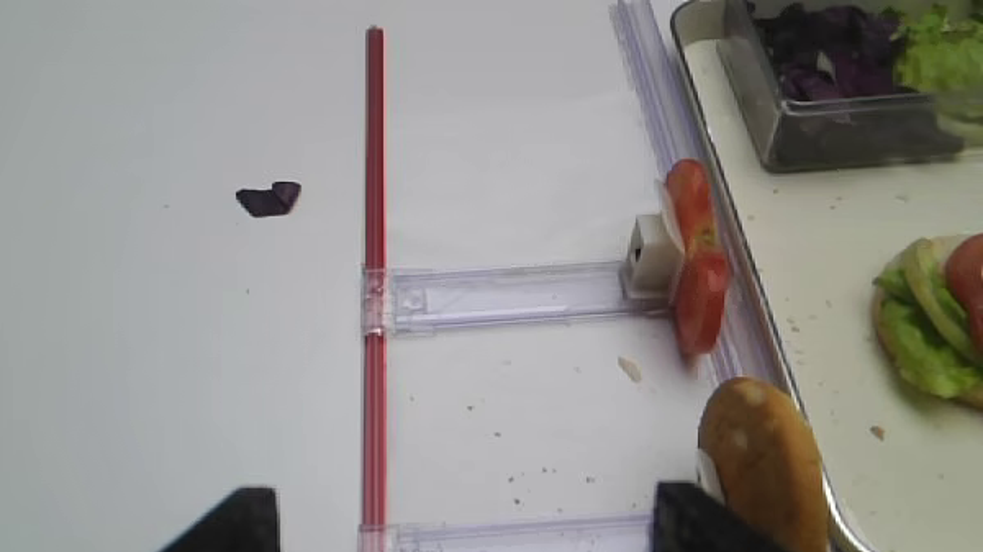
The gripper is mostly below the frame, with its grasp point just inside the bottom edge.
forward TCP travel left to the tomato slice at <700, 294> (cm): 22.9
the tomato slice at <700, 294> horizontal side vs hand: right
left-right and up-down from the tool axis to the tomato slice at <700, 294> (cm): right by 10.5, then down by 3.2
